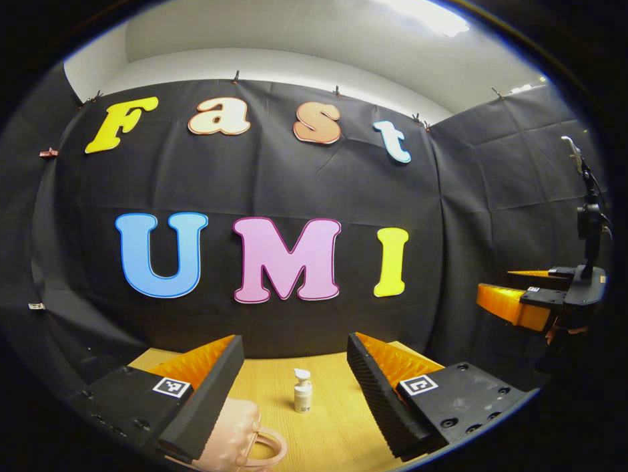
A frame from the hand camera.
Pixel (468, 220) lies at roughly 33.7 inches from the camera.
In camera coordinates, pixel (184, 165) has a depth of 23.9 inches.
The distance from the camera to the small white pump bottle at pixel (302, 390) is 14.8 inches.
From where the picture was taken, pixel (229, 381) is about 3.7 inches away.
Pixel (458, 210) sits 35.7 inches from the camera.
